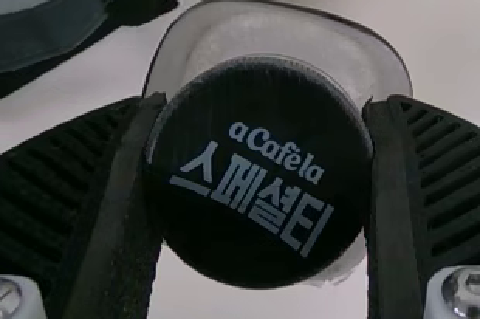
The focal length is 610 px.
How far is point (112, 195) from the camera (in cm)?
8.8
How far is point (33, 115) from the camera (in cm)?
35.0
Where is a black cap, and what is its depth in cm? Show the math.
Location: (259, 150)
Edges: (259, 58), (259, 287)
Size in pixels = 287 − 58 = 229 px
Real size ≈ 3.8 cm
Distance = focal length × real size ÷ size in pixels = 610 × 3.8 ÷ 229 = 10.1 cm
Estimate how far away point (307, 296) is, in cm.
35.1
